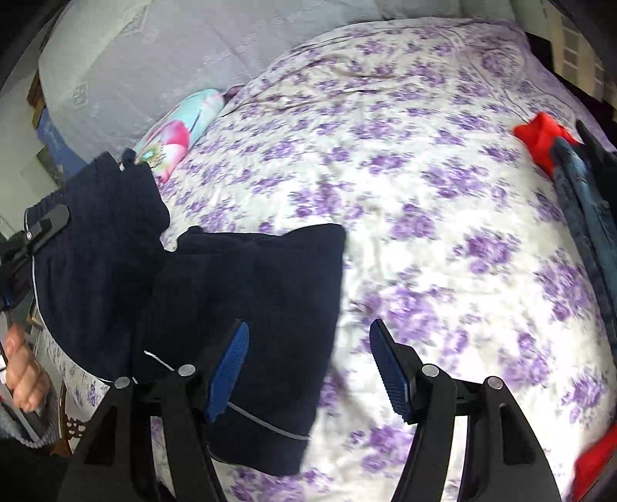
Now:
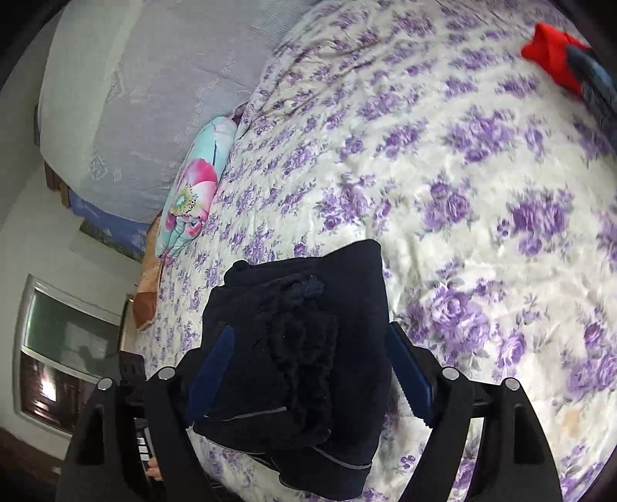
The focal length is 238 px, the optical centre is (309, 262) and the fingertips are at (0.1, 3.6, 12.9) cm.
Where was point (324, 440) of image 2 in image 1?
[265, 411]
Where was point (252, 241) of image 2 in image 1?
[212, 211]
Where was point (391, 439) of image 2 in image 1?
[338, 415]
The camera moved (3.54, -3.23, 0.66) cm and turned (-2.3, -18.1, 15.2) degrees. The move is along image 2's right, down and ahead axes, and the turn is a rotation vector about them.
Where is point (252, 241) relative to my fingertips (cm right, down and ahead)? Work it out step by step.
Match in image 1: (212, 211)
Lens distortion: too large to triangulate
Estimated depth ≈ 37.1 cm
Right of the camera ≈ -9.2 cm
Down from the camera ≈ -3.3 cm
From the fingertips = (right, down, depth) − fingertips = (-9.2, -3.3, 37.1) − (0.1, 3.6, 12.9) = (-9.3, -6.9, 24.2) cm
Is that point where the fingertips would close? no
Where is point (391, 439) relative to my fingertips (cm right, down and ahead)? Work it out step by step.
Match in image 1: (338, 415)
Lens distortion: too large to triangulate
Estimated depth ≈ 12.1 cm
Right of the camera ≈ 5.6 cm
Down from the camera ≈ 12.0 cm
From the fingertips = (right, down, depth) − fingertips = (5.6, 12.0, 12.1) − (0.1, 3.6, 12.9) = (5.5, 8.4, -0.8) cm
Is that point where the fingertips would close? no
